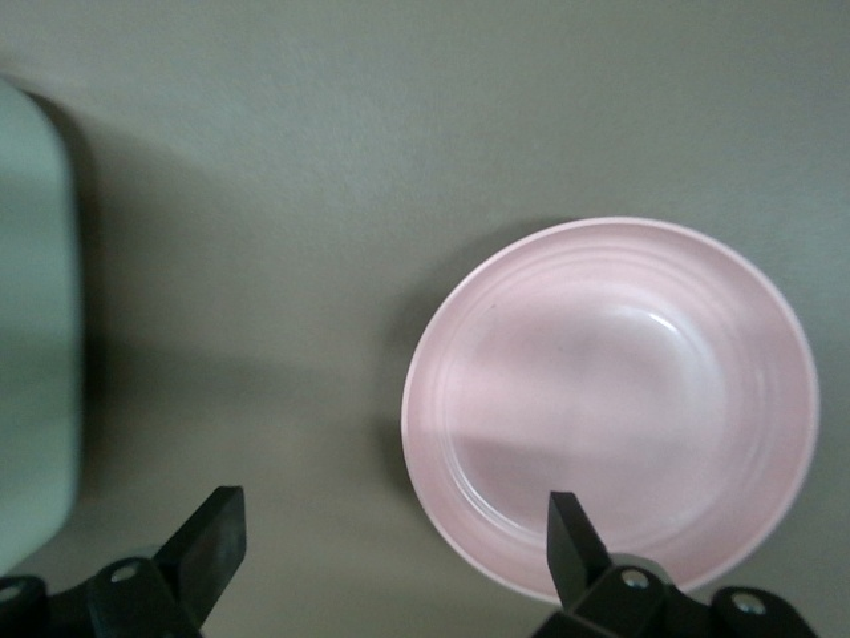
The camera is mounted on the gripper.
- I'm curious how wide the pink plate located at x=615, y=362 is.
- It's about 0.202 meters across.
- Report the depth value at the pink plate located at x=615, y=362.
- I'd say 0.271 meters.
